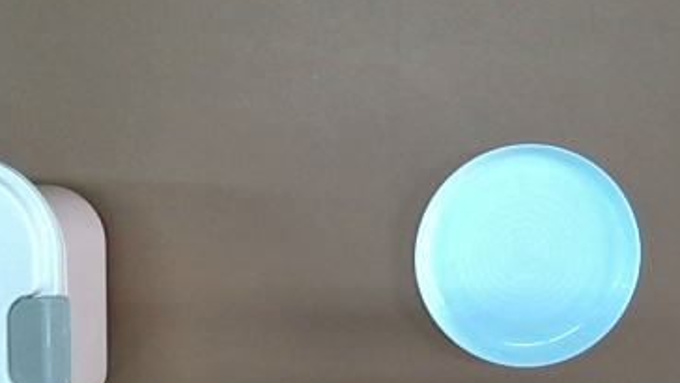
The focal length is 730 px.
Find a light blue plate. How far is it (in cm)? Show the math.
Position in the image: (525, 238)
Endpoints: (447, 335), (607, 175)
Size in the image = √((607 - 447)² + (335 - 175)²) = 226 px
Physical size ≈ 18.5 cm
Distance = focal length · physical size / size in the image = 730 · 18.5 / 226 = 59.8 cm
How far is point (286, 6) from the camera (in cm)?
58.4
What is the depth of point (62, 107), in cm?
59.5
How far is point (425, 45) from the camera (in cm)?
58.7
